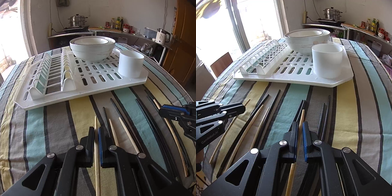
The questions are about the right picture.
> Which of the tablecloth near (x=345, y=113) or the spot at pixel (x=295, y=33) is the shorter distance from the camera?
the tablecloth near (x=345, y=113)
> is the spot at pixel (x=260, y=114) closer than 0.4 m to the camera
yes
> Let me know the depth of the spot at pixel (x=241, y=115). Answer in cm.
~18.0 cm
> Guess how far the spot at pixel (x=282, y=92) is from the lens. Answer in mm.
~202 mm
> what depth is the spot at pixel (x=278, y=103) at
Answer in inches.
~7.2 in
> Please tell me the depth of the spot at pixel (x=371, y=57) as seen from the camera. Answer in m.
~0.261 m
